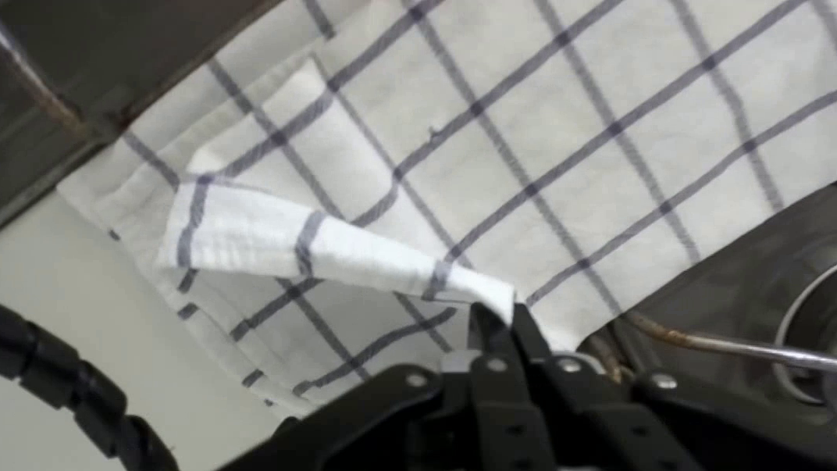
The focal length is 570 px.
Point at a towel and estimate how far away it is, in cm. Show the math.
Location: (492, 153)
Endpoints: (77, 206), (786, 206)
Size in the image = 786 − 77 = 709 px
Actual size ≈ 28.1 cm
Distance = focal length × actual size / size in the image = 570 × 28.1 / 709 = 22.6 cm
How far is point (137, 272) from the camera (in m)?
0.231
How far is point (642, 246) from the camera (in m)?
0.248
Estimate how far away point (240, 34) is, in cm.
20.3
